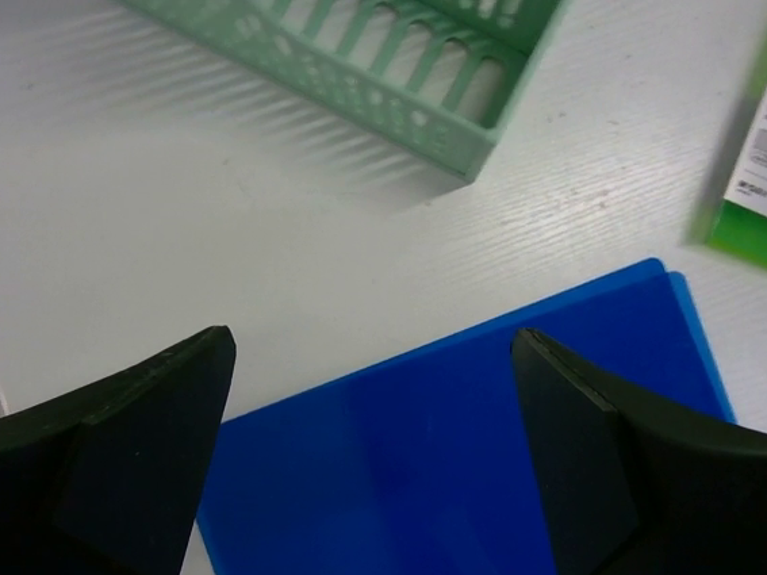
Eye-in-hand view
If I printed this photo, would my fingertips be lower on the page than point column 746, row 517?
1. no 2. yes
1.
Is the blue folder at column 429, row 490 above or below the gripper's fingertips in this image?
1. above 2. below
2.
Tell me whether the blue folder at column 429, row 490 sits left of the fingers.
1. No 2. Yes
1.
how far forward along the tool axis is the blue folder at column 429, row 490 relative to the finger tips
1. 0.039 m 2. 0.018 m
2.
